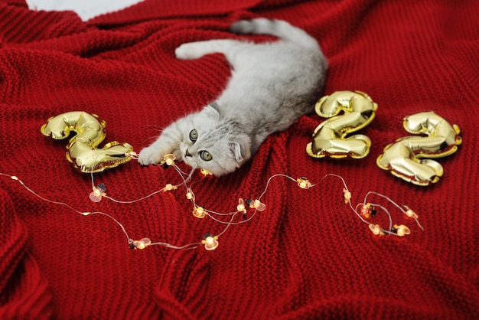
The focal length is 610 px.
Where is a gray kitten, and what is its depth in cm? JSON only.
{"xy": [246, 96], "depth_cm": 94.8}
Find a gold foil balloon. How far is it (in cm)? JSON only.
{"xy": [86, 142], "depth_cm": 80.9}
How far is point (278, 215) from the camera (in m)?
0.786
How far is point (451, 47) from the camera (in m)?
0.987
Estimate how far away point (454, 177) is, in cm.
83.3
